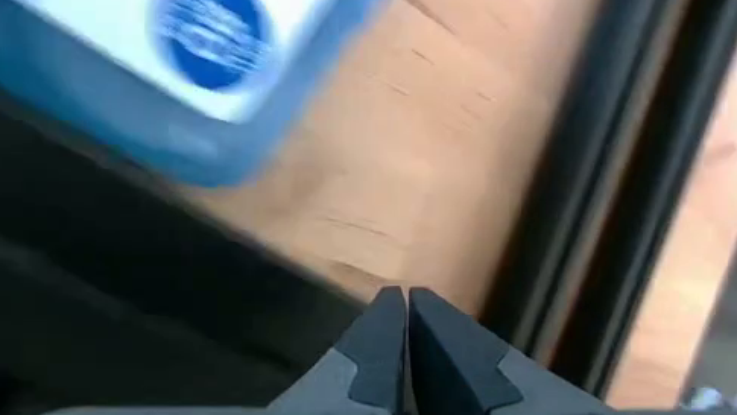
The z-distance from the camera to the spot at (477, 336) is 7.8 centimeters.
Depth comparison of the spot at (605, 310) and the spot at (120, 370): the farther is the spot at (605, 310).
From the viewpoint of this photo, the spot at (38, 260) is 11.1 centimeters away.
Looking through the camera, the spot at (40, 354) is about 11.3 centimeters away.
